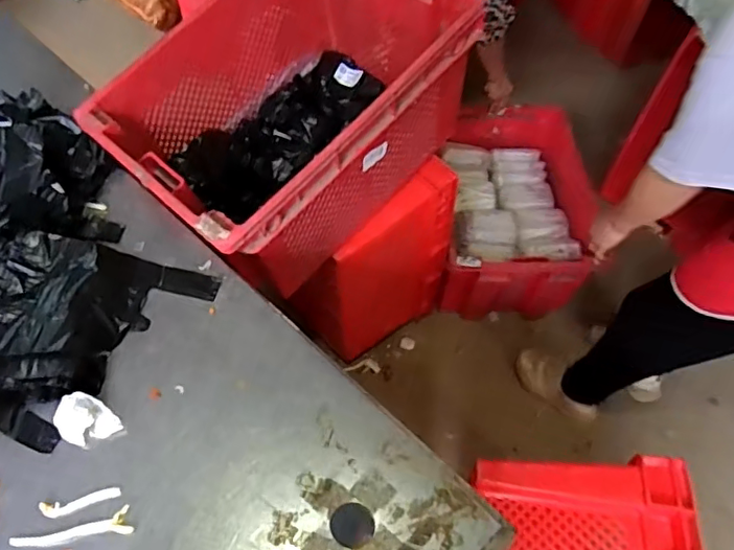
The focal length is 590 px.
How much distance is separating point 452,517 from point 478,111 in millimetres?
1335

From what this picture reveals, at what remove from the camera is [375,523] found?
0.662 meters

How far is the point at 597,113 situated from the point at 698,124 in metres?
1.553

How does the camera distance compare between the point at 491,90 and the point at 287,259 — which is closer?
the point at 287,259

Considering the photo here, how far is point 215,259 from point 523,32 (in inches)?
82.18

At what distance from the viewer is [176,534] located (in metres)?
0.632

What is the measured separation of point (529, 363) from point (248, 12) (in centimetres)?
105.3

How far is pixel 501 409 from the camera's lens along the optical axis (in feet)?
4.985

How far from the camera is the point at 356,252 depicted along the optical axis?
1182 mm

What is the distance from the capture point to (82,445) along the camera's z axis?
0.679 meters

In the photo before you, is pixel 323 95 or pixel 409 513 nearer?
pixel 409 513

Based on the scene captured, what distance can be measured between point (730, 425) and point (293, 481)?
3.851ft

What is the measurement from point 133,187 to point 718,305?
0.997 metres

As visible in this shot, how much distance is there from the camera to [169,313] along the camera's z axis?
0.798 metres

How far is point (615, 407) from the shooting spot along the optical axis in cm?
153.4

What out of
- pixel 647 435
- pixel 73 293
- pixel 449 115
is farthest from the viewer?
pixel 647 435

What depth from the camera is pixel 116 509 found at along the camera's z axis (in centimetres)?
63.9

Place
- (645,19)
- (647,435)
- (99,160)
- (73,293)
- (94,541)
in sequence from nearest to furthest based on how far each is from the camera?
1. (94,541)
2. (73,293)
3. (99,160)
4. (647,435)
5. (645,19)

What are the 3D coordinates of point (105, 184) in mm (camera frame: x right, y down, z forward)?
(-423, -143, 927)

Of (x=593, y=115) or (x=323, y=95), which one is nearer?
(x=323, y=95)

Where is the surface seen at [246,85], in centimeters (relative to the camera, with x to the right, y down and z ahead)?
(-25.4, -38.6, 123.0)

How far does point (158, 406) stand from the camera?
719mm

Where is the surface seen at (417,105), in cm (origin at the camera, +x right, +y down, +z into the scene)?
(8.1, -28.4, 103.7)
